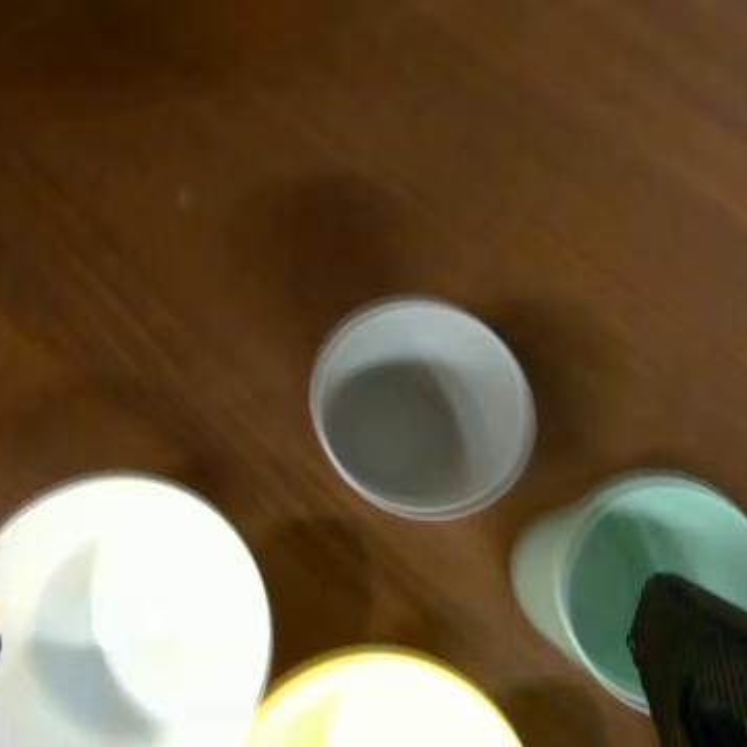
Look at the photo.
In the pointing direction, the distance still to close between the jaws and the yellow bowl at 374,696 is 13 centimetres.
To be level with the cup at 422,403, the gripper must still advance 22 centimetres.
To aim the arm at the yellow bowl at 374,696, jog it 2 centimetres to the right and 18 centimetres down.
Taken left-right from the claw, the cup at 422,403 is located 5 centimetres to the right.
